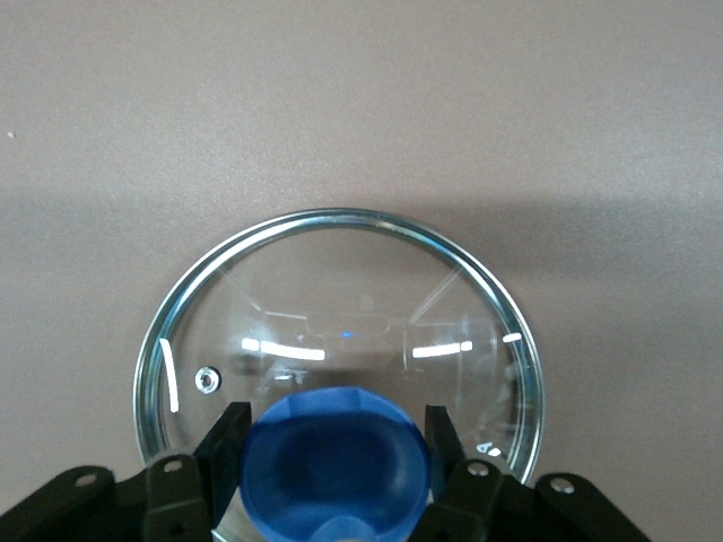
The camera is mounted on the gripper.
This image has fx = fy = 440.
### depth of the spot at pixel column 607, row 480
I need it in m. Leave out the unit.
0.198

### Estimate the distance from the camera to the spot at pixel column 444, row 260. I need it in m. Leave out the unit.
0.181

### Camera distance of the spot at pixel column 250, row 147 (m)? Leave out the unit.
0.182

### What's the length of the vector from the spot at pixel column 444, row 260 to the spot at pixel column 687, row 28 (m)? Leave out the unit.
0.129

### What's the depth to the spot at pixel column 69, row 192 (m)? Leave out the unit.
0.188

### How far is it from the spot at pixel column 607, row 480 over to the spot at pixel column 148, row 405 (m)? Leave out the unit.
0.208

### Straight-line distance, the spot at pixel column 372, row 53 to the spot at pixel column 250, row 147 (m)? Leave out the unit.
0.062

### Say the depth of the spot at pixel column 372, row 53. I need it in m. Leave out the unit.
0.175

